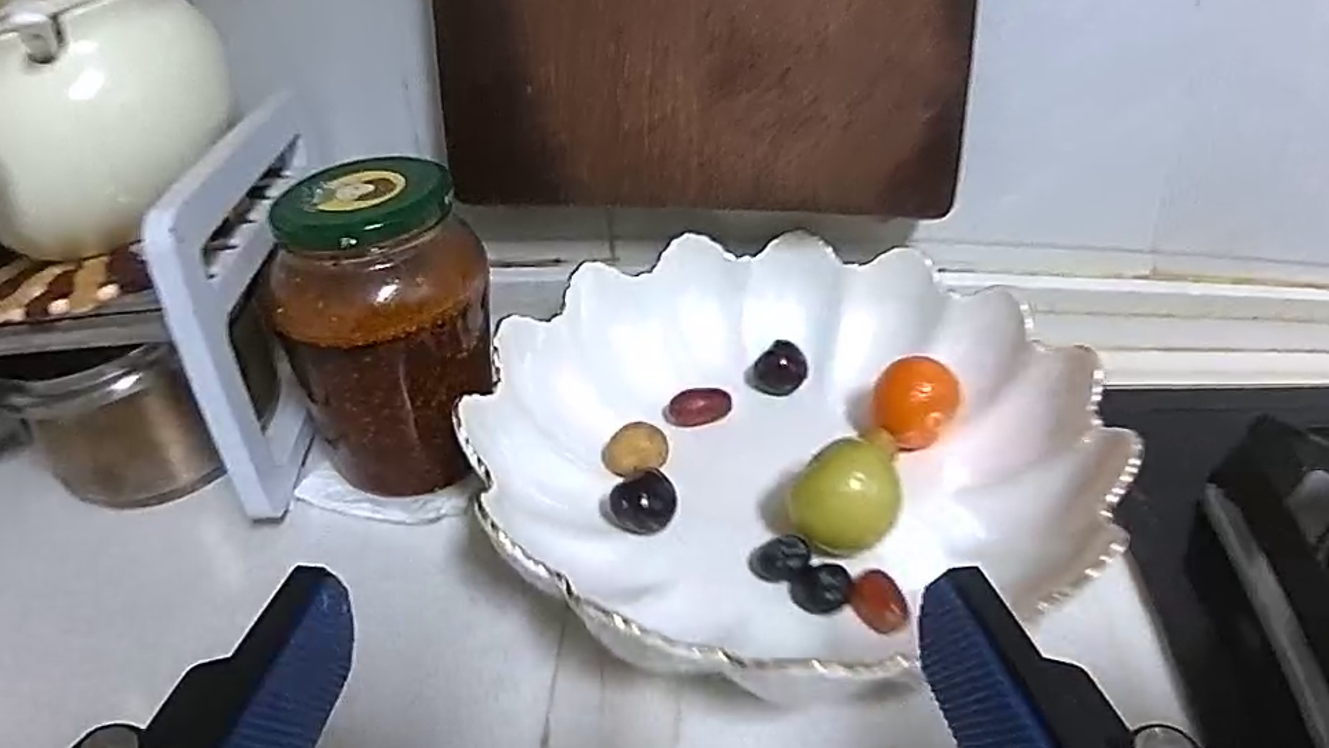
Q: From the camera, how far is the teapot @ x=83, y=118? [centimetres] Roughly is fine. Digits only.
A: 31
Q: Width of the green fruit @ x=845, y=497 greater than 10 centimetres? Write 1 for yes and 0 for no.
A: 0
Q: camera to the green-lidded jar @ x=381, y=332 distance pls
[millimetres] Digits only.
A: 339
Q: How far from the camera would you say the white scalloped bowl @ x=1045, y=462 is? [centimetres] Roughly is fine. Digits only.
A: 35
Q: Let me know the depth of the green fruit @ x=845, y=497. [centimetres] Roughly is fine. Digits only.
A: 33
